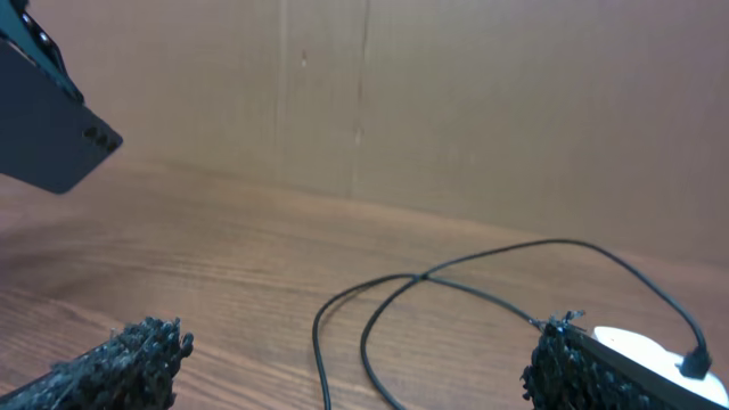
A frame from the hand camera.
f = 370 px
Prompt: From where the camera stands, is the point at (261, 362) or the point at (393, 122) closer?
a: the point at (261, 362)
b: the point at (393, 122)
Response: a

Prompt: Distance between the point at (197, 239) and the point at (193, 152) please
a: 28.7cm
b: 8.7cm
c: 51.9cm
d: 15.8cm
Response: a

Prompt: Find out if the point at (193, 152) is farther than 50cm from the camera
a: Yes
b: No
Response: a

